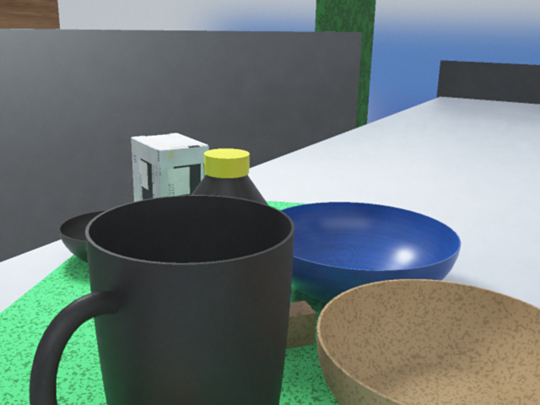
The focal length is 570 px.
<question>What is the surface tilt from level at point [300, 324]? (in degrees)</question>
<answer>About 90°</answer>
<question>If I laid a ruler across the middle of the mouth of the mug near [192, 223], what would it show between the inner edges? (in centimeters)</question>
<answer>About 10 centimeters</answer>
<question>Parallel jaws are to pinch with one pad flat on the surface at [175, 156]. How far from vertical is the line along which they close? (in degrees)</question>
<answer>About 90°</answer>
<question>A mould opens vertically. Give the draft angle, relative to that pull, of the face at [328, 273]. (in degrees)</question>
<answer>About 8°</answer>
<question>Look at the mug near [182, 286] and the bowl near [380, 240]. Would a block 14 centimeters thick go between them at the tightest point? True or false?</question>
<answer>False</answer>
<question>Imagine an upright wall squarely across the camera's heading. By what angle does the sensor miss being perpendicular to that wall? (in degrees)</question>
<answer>About 73°</answer>
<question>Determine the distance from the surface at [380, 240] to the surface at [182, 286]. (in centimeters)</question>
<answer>About 31 centimeters</answer>
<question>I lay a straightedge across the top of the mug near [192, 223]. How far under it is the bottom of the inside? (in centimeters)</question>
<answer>About 10 centimeters</answer>
